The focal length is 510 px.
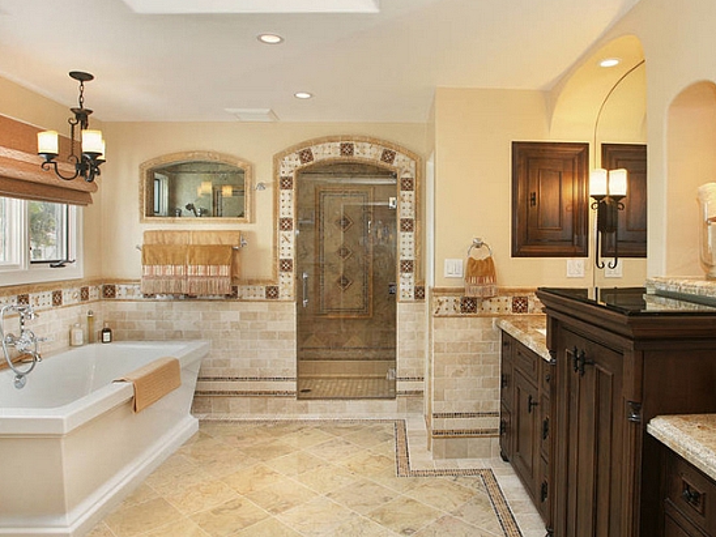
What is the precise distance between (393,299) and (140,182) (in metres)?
2.36

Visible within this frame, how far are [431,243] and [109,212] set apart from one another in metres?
2.80

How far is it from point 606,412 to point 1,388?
3.48m

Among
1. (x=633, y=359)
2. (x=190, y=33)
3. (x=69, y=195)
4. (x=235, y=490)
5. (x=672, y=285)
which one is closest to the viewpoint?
(x=633, y=359)

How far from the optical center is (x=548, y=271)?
3.29 meters

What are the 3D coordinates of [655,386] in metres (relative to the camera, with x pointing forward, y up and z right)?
(1.33, -0.33, 0.83)

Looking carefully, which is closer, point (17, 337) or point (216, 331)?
point (17, 337)

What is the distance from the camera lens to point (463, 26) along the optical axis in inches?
92.3

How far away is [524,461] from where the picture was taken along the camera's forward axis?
2824 millimetres

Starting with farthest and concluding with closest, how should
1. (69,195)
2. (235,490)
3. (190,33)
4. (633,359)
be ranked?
(69,195) → (235,490) → (190,33) → (633,359)

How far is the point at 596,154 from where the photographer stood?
3.21 m

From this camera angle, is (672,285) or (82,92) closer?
(672,285)

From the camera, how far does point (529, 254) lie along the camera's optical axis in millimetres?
3269

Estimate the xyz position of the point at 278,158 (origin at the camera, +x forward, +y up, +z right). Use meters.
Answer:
(4.34, 0.93, -0.64)

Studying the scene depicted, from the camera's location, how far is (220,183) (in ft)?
14.6

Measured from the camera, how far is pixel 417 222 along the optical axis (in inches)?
165

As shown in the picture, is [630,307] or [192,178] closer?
[630,307]

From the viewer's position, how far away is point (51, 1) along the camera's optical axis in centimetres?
230

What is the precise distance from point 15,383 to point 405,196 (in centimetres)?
297

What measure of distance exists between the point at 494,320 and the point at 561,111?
1.44 meters

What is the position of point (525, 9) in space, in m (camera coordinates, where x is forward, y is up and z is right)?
(2.14, 1.14, 0.75)

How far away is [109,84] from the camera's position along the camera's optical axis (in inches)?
137

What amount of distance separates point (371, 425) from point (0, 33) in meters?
3.40
